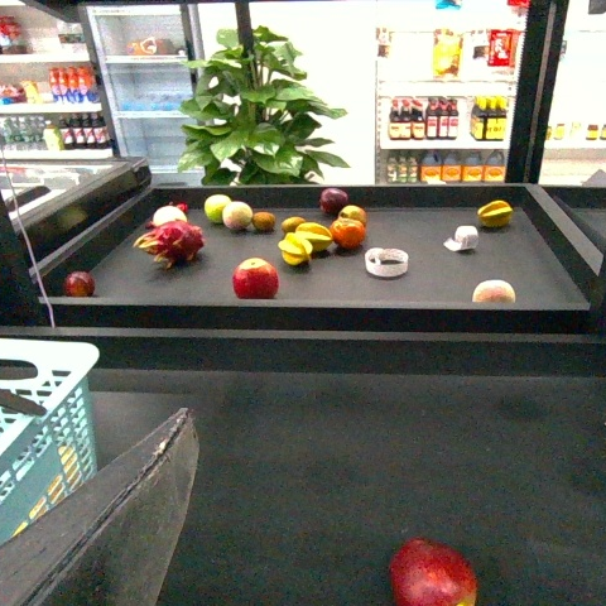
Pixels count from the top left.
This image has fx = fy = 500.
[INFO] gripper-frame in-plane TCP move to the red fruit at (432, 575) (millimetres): right by 69, down by 385
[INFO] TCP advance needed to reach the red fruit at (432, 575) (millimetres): 207
